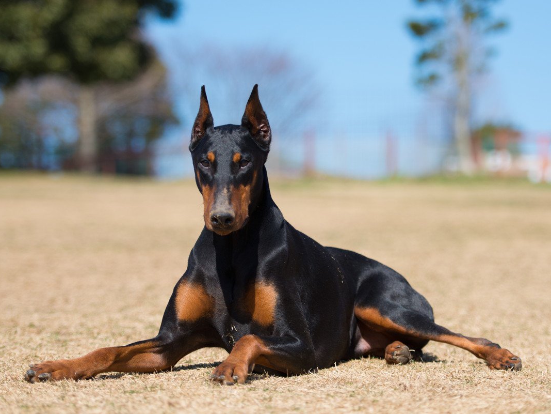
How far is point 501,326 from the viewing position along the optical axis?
5988 mm

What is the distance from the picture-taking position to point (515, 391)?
3.47 meters

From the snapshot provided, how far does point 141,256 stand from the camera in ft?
33.7

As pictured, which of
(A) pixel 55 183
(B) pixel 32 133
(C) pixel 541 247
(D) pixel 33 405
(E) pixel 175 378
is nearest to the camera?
(D) pixel 33 405

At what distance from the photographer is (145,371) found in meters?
3.75

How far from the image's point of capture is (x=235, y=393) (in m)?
3.18

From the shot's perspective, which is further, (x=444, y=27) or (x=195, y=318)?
(x=444, y=27)

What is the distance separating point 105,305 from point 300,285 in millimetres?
3380

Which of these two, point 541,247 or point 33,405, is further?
point 541,247

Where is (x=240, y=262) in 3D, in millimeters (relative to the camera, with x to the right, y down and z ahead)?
(-177, 284, 3744)

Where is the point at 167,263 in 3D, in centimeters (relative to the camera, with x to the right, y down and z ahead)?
(-142, 74, 970)

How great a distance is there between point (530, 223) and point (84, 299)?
9.57m

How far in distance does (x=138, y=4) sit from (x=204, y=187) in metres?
22.3

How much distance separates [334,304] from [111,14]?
2091 cm

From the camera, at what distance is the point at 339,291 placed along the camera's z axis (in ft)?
14.1

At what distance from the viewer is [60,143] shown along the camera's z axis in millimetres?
45523

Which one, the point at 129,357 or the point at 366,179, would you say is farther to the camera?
the point at 366,179

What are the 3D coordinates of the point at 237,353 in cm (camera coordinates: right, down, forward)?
(-17, 66, 334)

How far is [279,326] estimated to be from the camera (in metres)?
3.63

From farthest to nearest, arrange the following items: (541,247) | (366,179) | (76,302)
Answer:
(366,179) > (541,247) > (76,302)

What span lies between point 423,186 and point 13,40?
1348cm

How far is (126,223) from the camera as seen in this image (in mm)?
13677

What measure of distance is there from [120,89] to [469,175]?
2392 centimetres
